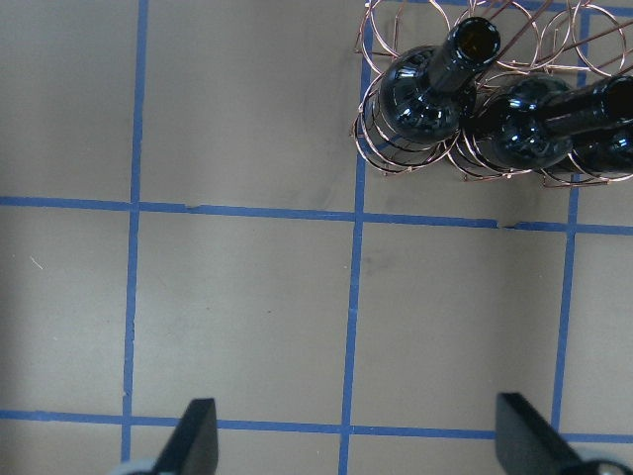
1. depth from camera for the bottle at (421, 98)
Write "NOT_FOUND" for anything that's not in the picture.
317 mm
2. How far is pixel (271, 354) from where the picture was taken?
509 mm
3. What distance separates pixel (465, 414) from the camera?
517 mm
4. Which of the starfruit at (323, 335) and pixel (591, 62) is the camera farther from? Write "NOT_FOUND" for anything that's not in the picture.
NOT_FOUND
